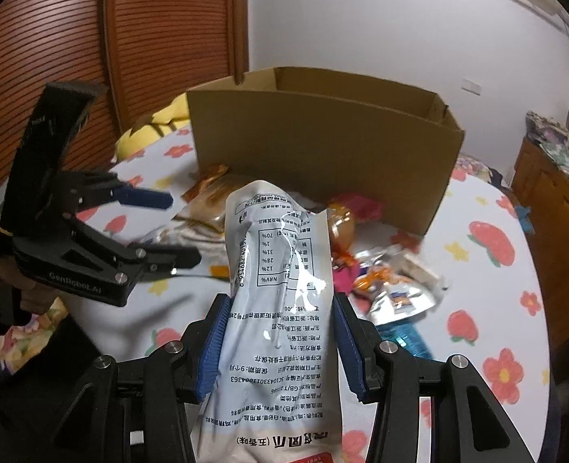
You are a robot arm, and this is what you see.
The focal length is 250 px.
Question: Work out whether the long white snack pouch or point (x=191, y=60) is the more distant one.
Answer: My answer is point (x=191, y=60).

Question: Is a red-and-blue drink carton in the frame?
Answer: No

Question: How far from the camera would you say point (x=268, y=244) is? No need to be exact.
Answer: It's 12cm away.

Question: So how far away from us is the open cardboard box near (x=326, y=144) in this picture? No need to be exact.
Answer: Around 23cm.

